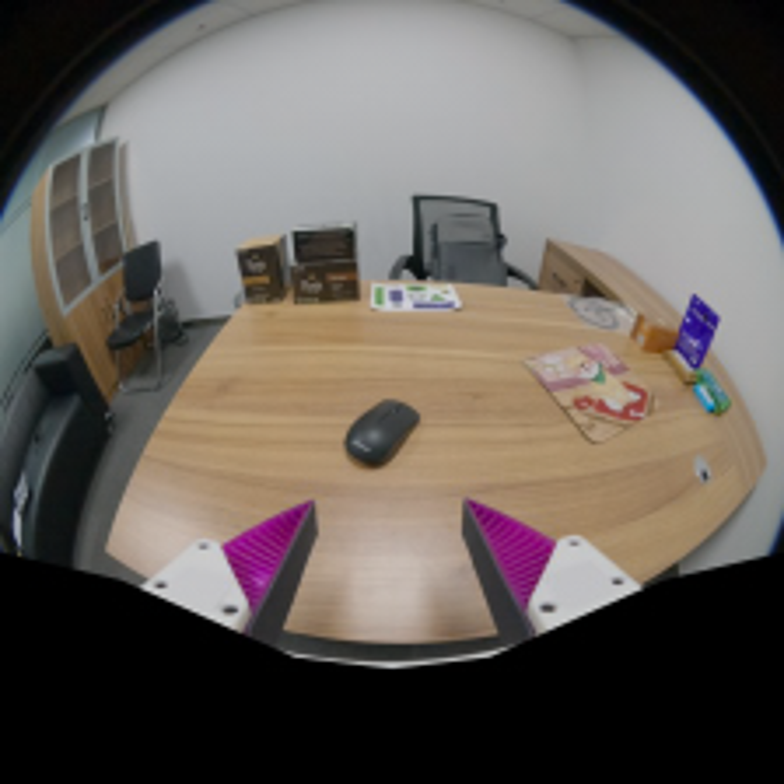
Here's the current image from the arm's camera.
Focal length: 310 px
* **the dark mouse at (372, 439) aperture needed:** 5.5 cm.
